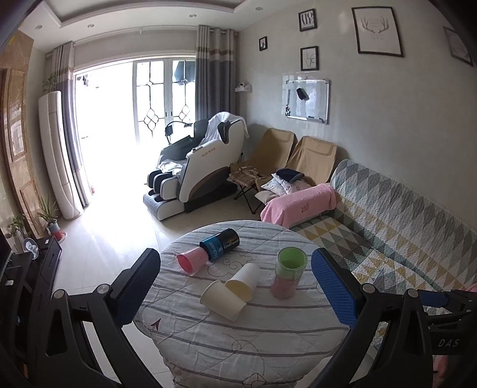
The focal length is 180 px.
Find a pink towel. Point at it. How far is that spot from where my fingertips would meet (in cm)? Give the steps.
Where the fingertips would meet: pixel (233, 244), depth ≈ 13.1 cm
Pink towel: pixel (301, 204), depth ≈ 115.7 cm
Ahead = object depth - fingertip depth = 115.7 - 13.1 = 102.6 cm
Right of the fingertips ≈ 44.4 cm
Down from the fingertips ≈ 2.2 cm
Total distance = √(ahead² + right² + down²) = √(102.6² + 44.4² + 2.2²) = 111.8 cm
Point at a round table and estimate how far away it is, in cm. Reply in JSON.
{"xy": [268, 343], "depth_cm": 28.9}
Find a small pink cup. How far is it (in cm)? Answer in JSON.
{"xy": [189, 261], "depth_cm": 44.2}
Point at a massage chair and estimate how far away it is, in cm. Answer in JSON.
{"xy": [203, 167], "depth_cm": 189.5}
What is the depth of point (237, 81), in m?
2.56
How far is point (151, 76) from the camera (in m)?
2.12
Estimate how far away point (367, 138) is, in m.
1.13
